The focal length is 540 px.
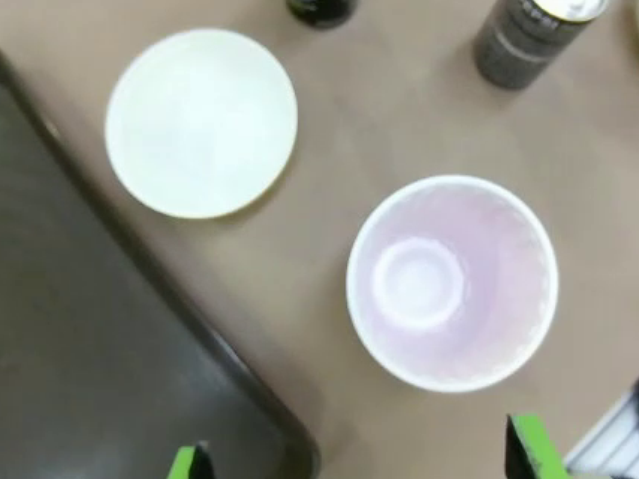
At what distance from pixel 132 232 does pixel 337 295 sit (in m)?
0.136

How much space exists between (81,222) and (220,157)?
10.0cm

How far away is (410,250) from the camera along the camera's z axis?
330mm

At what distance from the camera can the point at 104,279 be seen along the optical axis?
32.4cm

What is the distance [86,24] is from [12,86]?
0.067m

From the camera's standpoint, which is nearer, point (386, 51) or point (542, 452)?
point (542, 452)

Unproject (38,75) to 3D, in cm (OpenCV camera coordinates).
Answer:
(-19.6, -11.4, 33.1)

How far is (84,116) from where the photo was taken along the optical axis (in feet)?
1.095

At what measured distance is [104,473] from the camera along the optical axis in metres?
0.310

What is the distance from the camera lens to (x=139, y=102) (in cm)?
31.8

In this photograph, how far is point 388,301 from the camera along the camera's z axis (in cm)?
32.8

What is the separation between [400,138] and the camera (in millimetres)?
360

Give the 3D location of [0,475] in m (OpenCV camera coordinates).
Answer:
(-0.216, 0.160, 0.300)

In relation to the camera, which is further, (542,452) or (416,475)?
(416,475)

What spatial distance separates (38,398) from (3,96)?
20.6 centimetres

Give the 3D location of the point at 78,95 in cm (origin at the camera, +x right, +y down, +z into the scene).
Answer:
(-16.3, -9.7, 33.4)

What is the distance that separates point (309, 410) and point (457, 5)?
0.307 meters

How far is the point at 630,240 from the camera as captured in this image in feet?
1.219

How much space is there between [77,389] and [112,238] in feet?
0.326

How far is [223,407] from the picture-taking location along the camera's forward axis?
0.327 m
